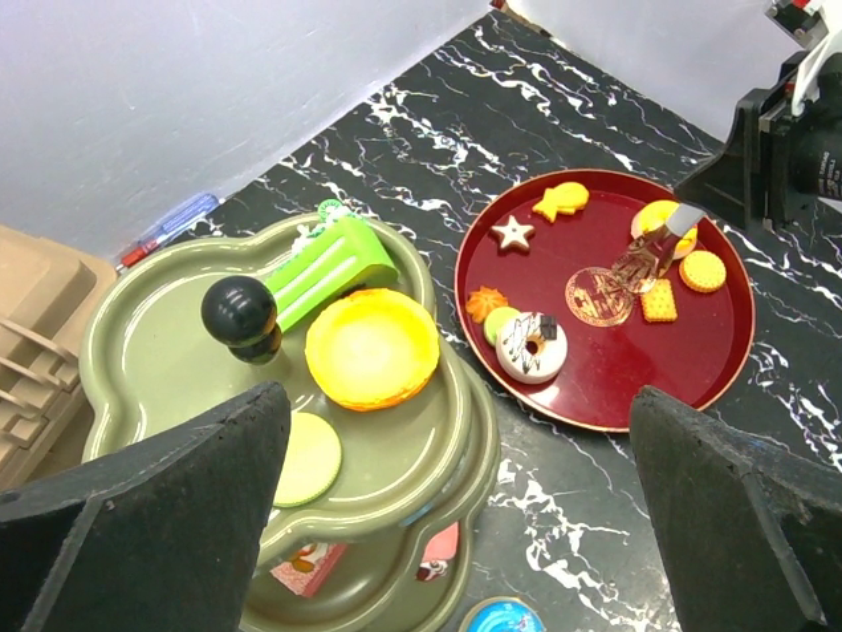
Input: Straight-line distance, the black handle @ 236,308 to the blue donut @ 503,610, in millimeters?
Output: 333 millimeters.
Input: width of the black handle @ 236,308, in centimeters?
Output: 3 centimeters.
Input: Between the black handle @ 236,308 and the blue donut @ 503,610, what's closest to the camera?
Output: The black handle.
